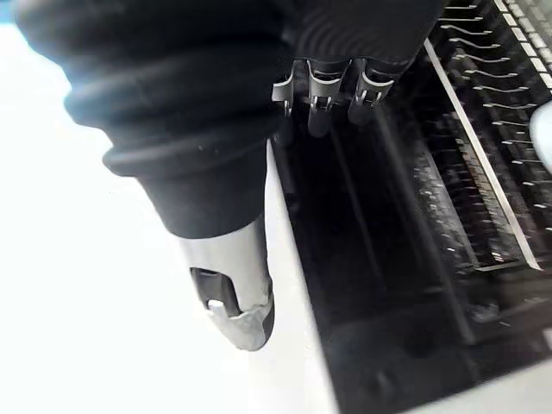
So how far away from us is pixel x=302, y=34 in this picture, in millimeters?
61 millimeters
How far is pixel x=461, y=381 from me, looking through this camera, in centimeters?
14.9 centimeters
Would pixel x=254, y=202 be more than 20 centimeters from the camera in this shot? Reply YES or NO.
NO
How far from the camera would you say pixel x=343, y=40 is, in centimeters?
6.8 centimeters
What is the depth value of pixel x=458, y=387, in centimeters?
14.8 centimeters
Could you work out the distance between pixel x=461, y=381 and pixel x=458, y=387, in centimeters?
0.4 centimeters
